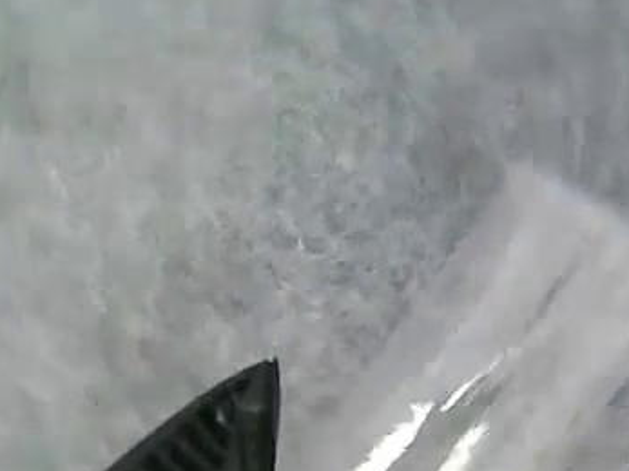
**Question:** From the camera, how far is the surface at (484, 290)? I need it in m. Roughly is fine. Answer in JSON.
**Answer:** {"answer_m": 0.18}

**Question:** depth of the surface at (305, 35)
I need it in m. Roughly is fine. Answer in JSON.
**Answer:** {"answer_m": 0.17}

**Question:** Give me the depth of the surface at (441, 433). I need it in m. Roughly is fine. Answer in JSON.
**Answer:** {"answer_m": 0.19}

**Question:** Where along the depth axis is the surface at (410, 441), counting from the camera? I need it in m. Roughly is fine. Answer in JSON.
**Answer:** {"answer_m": 0.19}

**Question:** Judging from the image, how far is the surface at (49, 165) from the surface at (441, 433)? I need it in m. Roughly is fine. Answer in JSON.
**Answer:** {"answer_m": 0.10}

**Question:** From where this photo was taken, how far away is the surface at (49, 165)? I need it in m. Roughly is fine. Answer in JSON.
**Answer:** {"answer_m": 0.18}

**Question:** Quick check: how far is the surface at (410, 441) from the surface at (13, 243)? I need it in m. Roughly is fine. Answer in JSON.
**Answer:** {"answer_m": 0.10}

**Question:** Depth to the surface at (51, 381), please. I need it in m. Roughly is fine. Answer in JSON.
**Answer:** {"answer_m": 0.19}

